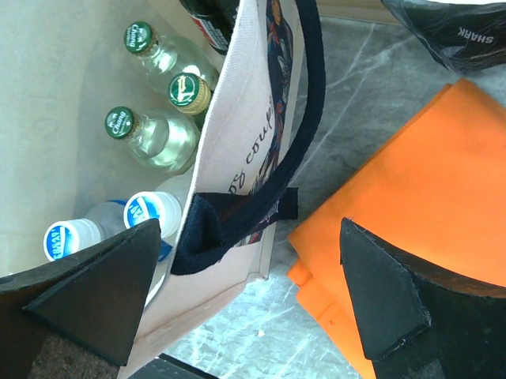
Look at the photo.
> Are my fingertips within 7 cm of the green bottle near 160,137? Write 1 for yes and 0 for no.
0
